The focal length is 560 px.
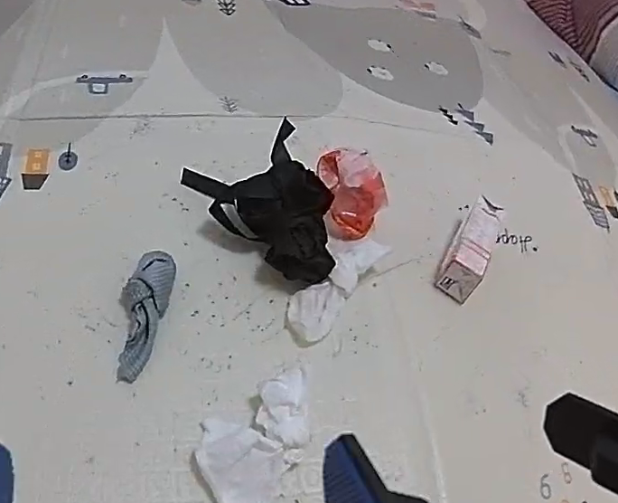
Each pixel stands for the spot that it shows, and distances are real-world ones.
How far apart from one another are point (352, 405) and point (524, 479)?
186 mm

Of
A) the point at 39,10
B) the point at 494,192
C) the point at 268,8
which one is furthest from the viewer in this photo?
the point at 268,8

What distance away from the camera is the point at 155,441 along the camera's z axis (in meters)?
0.40

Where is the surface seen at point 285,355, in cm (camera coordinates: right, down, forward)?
(-1.9, 8.9, 47.6)

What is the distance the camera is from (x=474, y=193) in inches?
26.73

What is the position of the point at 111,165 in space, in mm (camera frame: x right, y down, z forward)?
(-206, -95, 561)

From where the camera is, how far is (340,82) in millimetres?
762

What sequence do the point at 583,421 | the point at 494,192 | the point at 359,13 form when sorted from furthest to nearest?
1. the point at 359,13
2. the point at 494,192
3. the point at 583,421

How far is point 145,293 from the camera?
17.58 inches

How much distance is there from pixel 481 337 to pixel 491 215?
0.13 m

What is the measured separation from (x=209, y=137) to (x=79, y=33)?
0.999 feet

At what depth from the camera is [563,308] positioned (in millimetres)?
610

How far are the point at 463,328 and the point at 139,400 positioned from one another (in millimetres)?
322

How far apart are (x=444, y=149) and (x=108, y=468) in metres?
0.56

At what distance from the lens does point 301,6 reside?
91.7cm

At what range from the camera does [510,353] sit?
0.55 metres

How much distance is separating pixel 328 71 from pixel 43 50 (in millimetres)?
404

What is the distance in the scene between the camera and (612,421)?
12.6 cm

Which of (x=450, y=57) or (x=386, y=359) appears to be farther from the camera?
(x=450, y=57)

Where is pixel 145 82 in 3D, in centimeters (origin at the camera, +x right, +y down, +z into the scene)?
(-20.0, -21.9, 66.8)

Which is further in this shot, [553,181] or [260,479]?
[553,181]

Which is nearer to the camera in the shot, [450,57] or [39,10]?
[39,10]

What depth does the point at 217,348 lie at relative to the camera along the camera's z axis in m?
0.46
